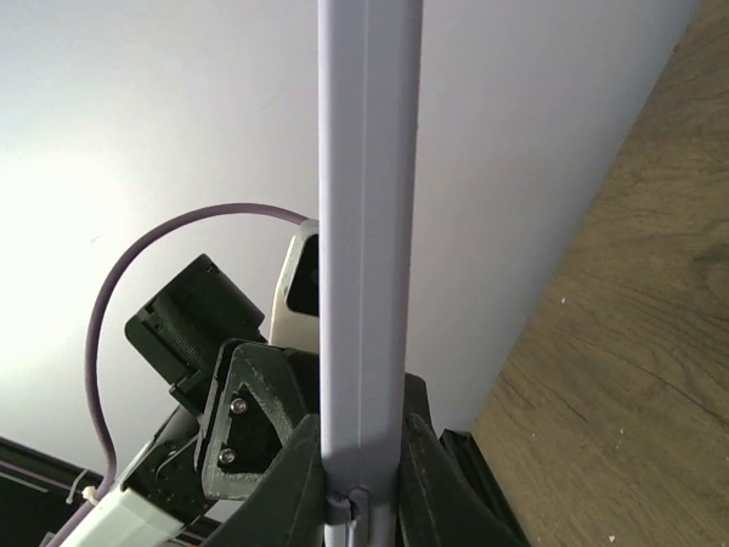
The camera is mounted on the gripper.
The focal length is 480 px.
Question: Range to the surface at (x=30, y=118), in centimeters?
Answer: 58 cm.

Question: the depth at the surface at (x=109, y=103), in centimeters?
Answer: I'd estimate 58 cm.

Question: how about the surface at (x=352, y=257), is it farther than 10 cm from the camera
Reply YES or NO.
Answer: NO

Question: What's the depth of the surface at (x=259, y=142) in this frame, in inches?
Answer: Looks like 24 in.

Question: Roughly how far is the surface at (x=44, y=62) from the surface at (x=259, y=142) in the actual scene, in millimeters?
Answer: 280 mm

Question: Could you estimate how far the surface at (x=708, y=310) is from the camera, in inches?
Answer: 14 in, roughly.

